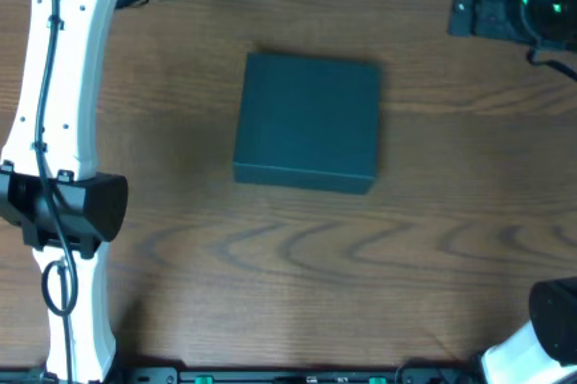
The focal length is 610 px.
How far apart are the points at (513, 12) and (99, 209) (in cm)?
38.9
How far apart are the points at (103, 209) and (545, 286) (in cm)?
37.2
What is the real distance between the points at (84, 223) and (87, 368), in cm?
24.1
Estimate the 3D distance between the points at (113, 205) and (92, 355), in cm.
19.7
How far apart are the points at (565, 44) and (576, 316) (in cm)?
23.9
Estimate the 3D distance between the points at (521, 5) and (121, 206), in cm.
39.9
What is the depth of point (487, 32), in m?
0.535
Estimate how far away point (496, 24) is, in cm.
53.4
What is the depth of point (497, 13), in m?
0.532
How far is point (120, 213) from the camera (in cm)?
58.3
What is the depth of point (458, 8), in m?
0.551
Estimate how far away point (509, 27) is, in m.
0.535
